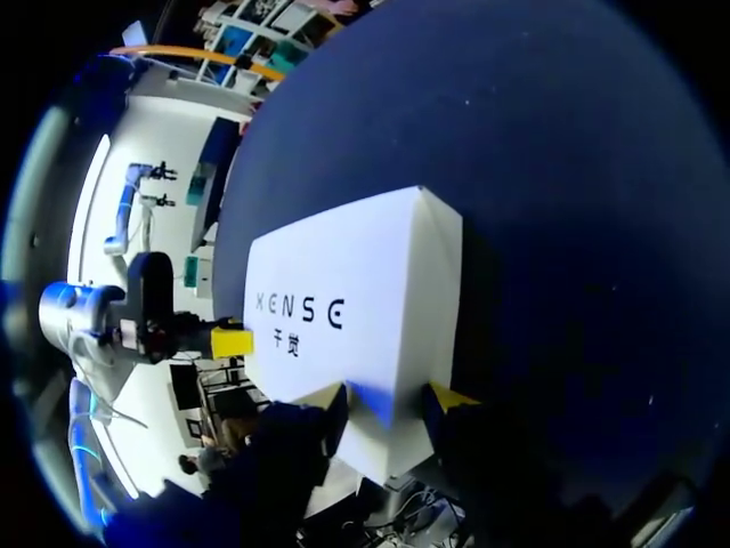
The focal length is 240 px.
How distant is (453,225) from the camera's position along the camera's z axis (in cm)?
11.4

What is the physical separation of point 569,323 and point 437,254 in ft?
0.240

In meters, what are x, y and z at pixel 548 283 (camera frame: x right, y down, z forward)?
(0.080, -0.004, 0.094)

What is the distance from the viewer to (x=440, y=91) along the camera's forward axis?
0.130 m

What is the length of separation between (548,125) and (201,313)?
3208 mm

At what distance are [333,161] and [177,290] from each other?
298.0 cm

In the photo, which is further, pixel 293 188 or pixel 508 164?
pixel 293 188

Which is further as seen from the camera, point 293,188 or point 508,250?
point 293,188

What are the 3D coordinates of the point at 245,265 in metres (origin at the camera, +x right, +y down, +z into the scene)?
(-0.230, -0.046, 0.357)

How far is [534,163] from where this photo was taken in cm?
9.5

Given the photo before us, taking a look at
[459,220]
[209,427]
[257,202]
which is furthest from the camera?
[209,427]

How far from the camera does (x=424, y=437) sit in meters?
0.109

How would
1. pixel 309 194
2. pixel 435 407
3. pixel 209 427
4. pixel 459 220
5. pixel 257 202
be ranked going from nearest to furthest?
1. pixel 435 407
2. pixel 459 220
3. pixel 309 194
4. pixel 257 202
5. pixel 209 427

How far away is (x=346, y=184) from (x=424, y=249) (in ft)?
0.424

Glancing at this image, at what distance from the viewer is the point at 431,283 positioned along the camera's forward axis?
0.103 m

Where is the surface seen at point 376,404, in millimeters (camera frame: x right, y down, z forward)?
(-2, 50, 97)

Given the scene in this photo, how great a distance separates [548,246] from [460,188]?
0.197 ft

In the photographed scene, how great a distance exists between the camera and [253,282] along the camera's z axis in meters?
0.198

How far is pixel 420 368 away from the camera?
0.337 ft

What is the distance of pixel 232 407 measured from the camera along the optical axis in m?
1.972

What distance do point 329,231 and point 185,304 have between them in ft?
10.035

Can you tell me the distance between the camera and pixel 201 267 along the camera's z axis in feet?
6.880

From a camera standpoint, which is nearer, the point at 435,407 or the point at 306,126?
the point at 435,407
